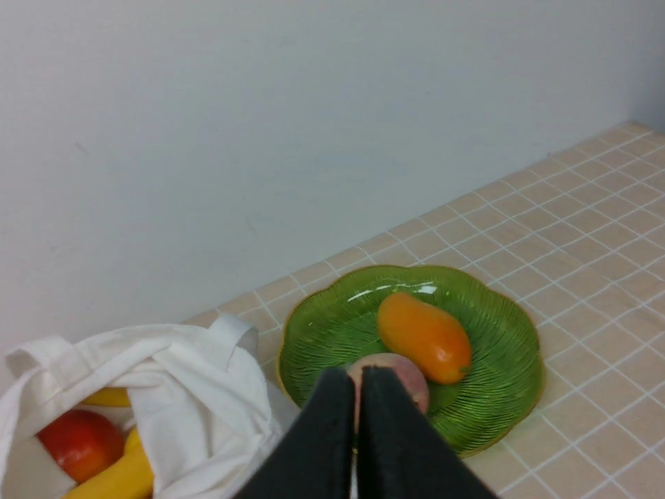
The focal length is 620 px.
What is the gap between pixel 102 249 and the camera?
594 mm

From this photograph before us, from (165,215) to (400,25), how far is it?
0.996ft

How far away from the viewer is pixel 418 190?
783 millimetres

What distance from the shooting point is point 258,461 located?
40.3 cm

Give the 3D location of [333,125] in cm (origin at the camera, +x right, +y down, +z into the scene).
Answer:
(0.1, -13.1, 65.9)

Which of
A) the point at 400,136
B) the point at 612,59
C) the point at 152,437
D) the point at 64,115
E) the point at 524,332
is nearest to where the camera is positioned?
the point at 152,437

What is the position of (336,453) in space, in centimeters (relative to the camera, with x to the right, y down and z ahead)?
(0.1, 2.8, 8.4)

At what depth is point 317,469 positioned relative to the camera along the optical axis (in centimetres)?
7.9

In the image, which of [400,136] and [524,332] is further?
[400,136]

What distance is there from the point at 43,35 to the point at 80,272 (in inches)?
8.62

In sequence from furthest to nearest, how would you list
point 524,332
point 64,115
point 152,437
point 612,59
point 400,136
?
point 612,59, point 400,136, point 524,332, point 64,115, point 152,437

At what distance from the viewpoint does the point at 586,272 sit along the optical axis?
0.694 m

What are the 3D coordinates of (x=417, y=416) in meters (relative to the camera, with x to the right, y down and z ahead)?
(0.013, 0.025, 0.094)

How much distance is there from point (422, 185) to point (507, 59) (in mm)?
178

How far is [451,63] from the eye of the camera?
0.701 metres

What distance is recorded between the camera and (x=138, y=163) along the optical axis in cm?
56.7

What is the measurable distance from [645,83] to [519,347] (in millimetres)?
558

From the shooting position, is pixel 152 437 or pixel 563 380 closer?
pixel 152 437

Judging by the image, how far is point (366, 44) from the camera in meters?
0.630

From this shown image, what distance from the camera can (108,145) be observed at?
1.788ft

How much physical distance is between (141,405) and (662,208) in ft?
2.145

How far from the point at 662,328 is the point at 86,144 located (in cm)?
56.8

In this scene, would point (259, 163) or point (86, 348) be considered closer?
point (86, 348)
